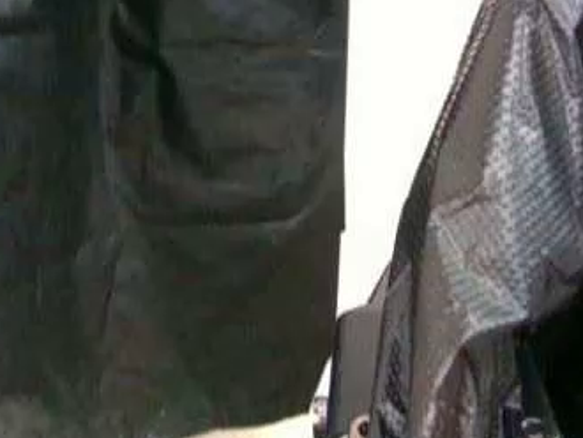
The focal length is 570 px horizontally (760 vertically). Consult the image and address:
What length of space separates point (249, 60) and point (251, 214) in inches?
3.18

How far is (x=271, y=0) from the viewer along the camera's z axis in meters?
0.392

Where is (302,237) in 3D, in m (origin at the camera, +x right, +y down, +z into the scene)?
(0.010, 0.011, 0.442)

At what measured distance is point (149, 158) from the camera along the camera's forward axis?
39.9cm

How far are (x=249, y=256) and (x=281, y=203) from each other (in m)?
0.037

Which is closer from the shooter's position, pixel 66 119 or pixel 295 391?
pixel 66 119

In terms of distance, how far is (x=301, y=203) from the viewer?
0.438 m

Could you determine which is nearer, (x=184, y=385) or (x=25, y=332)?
(x=25, y=332)

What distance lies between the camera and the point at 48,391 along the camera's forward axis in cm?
31.8

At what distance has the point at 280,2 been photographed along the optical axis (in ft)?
1.293

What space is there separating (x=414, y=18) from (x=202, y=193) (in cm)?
23.3

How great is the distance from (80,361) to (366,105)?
0.899 feet

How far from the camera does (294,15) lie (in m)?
0.400

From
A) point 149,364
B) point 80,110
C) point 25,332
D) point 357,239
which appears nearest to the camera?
point 25,332

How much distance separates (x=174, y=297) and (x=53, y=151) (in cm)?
12.7

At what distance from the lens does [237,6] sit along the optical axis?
0.385 meters

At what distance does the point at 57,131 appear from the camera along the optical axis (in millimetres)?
321

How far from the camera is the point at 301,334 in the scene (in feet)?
1.480

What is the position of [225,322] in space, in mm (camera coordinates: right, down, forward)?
(-48, 58, 432)

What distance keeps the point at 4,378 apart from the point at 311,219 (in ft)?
0.755

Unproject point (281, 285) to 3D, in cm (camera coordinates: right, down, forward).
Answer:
(-0.6, 3.9, 44.0)

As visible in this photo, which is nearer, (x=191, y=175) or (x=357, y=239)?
(x=191, y=175)

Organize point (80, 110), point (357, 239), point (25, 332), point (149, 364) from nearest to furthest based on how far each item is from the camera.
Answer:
point (25, 332), point (80, 110), point (149, 364), point (357, 239)
